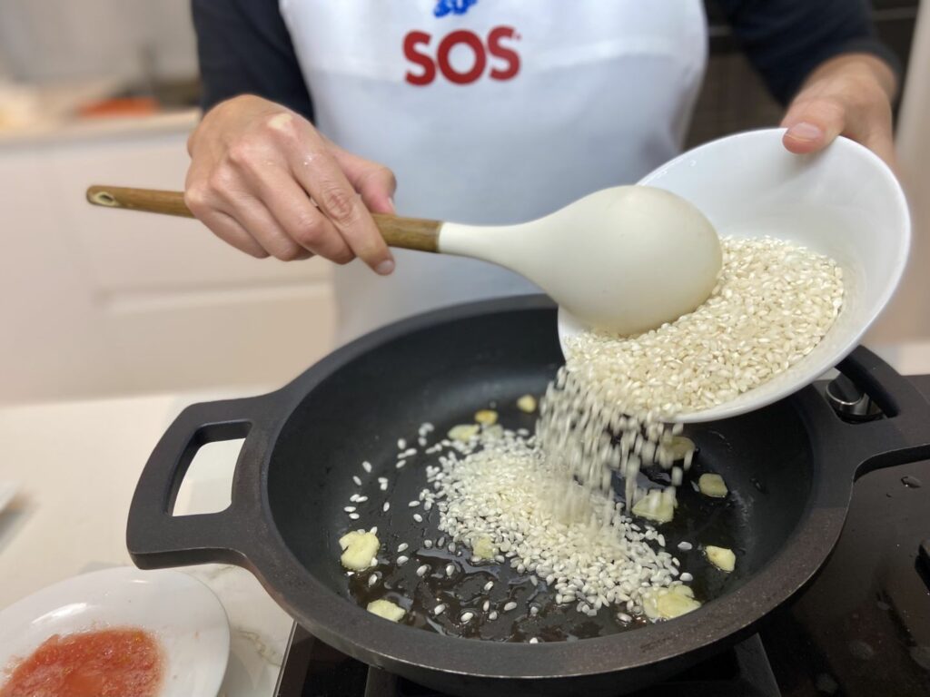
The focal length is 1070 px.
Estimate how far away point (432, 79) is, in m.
0.650
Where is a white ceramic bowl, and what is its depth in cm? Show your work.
Location: (807, 218)
Opposite edges: (735, 137), (863, 332)
Apparent span = sqrt((863 - 735)**2 + (332 - 137)**2) = 233 px
True span ~ 11.3 cm
Depth = focal length * true span / apparent span = 1070 * 11.3 / 233 = 51.9 cm
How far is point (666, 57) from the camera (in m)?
0.662
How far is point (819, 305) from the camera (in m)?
0.500
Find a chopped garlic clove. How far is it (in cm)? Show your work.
Location: (668, 603)
Opposite edges: (643, 606), (699, 603)
Apparent span = sqrt((699 - 643)**2 + (606 - 603)**2) = 56 px
True span ~ 2.6 cm
Depth = focal length * true span / apparent span = 1070 * 2.6 / 56 = 49.7 cm
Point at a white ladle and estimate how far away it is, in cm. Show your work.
Location: (562, 250)
Opposite edges: (87, 195), (720, 265)
Apparent span = sqrt((720 - 87)**2 + (265 - 195)**2) = 637 px
True span ~ 31.3 cm
Depth = focal length * true span / apparent span = 1070 * 31.3 / 637 = 52.6 cm
